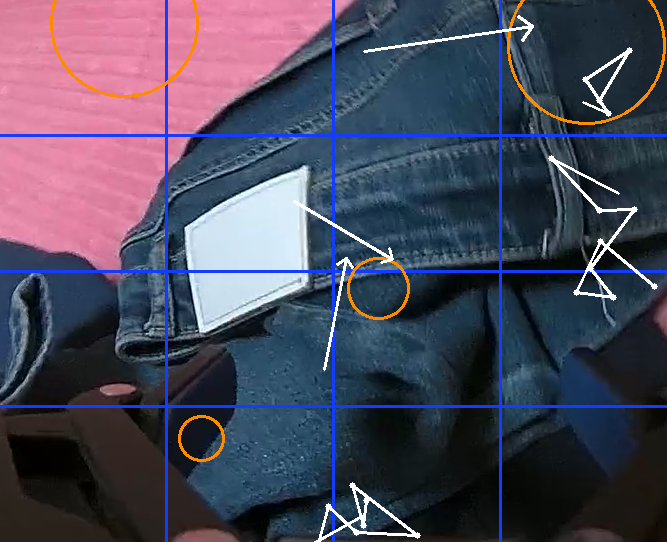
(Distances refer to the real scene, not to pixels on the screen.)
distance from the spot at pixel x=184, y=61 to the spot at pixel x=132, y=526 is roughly 36.3 cm
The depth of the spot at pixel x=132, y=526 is 7.1 cm.
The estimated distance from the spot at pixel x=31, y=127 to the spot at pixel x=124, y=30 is 14.0 cm.
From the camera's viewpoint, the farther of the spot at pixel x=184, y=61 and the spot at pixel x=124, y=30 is the spot at pixel x=124, y=30.
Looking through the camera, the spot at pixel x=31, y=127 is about 52.1 cm away.
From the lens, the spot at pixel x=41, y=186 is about 48.3 cm away.
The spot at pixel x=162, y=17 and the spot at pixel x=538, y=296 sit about 34.2 cm from each other.
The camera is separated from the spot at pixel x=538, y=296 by 19.5 cm.
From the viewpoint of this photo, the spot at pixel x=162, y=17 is 42.0 cm away.
